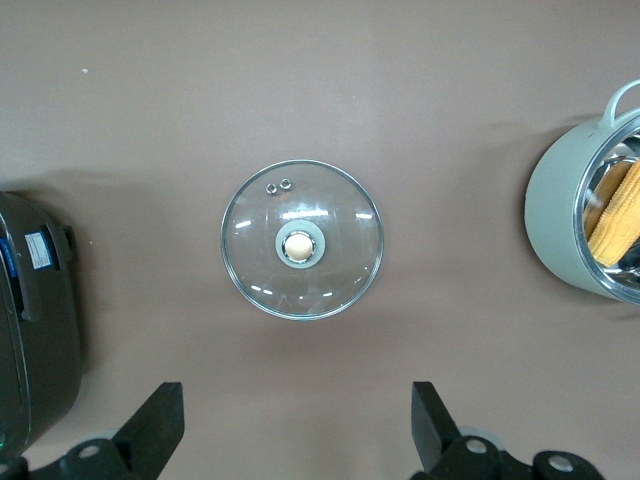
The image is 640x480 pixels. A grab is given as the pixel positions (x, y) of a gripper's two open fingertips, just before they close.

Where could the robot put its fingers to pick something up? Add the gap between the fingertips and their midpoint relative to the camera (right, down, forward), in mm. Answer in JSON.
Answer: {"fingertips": [[301, 215], [301, 275]], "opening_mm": 86, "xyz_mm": [-30, 2, 547]}

